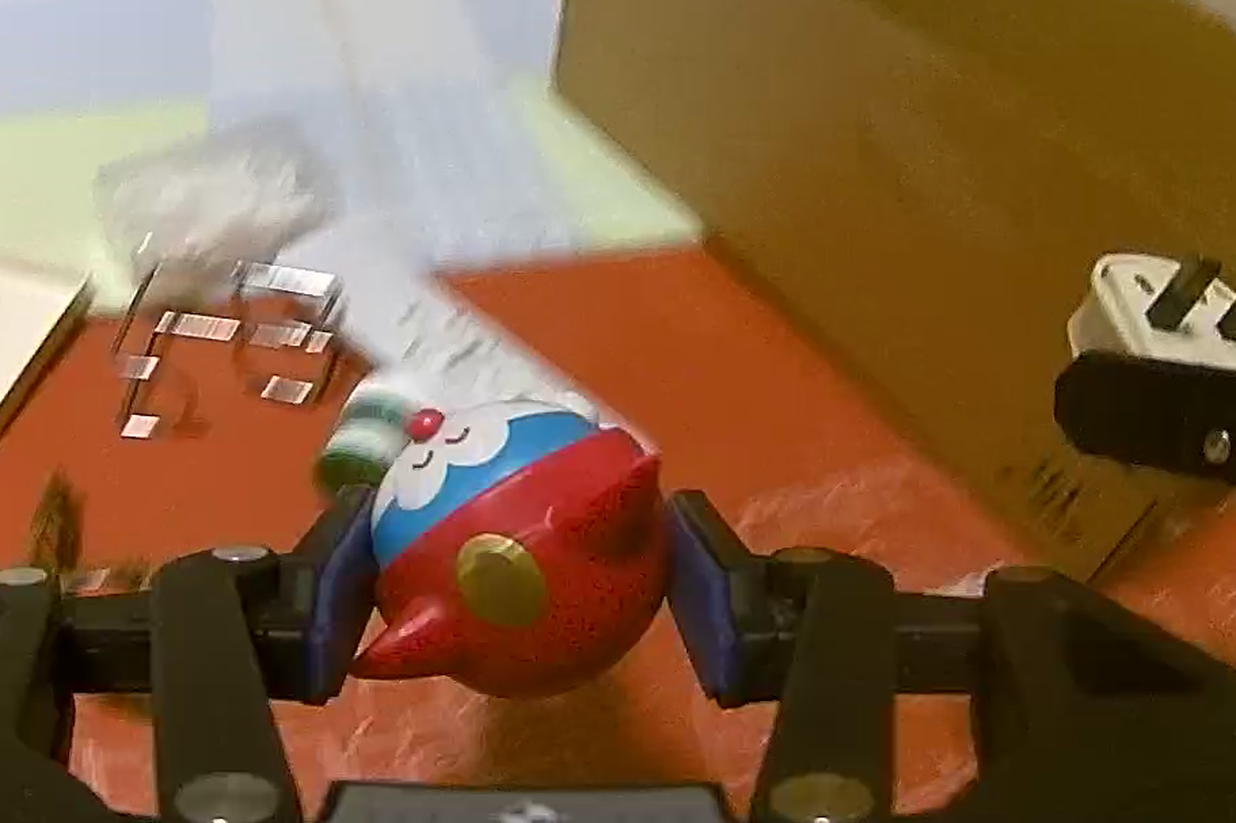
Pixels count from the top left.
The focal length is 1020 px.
The carton at (911, 103): which way does the Doraemon toy have to move to get there, right or left? right
Would carrying the Doraemon toy to the carton at (911, 103) move it farther from the camera or closer to the camera? farther
On screen, must the Doraemon toy move down or up to reach the carton at (911, 103)? up
Quick check: is the Doraemon toy narrow enough for fingers that open to 0.02 meters? (yes/no) no
